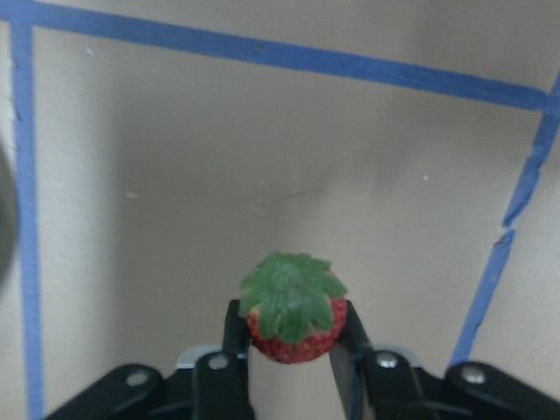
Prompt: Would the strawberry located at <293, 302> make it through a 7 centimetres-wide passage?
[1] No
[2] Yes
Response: 2

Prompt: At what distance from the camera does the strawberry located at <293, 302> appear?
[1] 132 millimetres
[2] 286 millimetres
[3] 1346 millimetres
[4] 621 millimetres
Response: 1

